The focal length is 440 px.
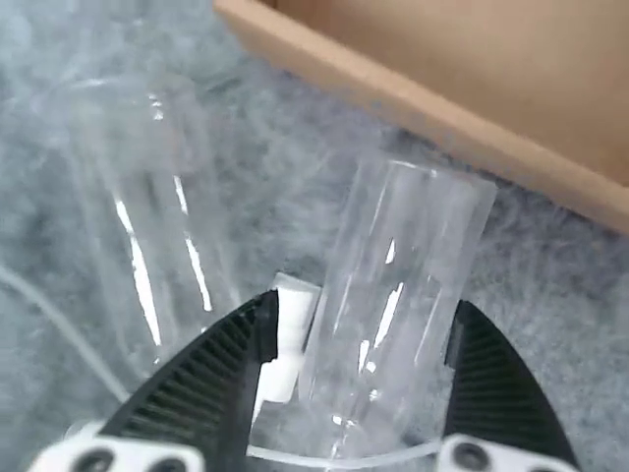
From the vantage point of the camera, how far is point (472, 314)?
0.395 feet

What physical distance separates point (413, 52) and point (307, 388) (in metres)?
0.132

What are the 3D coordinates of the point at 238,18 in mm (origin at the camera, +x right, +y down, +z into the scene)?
(-22, -57, 115)

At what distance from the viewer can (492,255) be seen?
0.536ft

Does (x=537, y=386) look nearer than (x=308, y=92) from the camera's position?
Yes

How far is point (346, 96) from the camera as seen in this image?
0.491 feet

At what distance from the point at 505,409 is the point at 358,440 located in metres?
0.102

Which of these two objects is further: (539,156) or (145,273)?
(145,273)

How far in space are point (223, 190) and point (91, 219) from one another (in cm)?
5.3

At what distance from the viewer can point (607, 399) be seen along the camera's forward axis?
0.167 meters

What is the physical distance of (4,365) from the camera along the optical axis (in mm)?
182

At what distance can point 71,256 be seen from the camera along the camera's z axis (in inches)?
6.90

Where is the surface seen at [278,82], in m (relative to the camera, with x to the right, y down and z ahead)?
(-0.017, -0.057, 0.162)

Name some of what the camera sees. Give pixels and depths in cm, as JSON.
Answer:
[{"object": "uncapped bottle", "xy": [403, 246], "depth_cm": 16.5}]

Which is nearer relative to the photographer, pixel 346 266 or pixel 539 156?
pixel 539 156

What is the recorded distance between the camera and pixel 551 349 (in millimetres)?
166

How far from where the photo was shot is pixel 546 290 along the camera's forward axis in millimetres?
164

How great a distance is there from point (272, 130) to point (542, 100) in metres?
0.096
